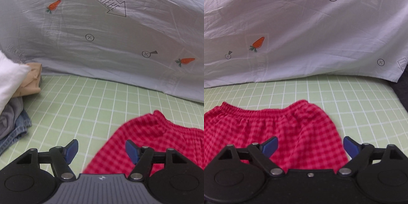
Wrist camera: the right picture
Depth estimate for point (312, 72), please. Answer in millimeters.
Roughly 388 mm

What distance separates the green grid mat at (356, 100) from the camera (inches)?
Roughly 13.1 in

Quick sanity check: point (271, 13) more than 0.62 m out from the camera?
No

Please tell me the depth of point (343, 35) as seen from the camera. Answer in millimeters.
Roughly 304 mm

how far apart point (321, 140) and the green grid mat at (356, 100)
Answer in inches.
Roughly 7.0 in

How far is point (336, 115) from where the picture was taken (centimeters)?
Roughly 29.5 cm

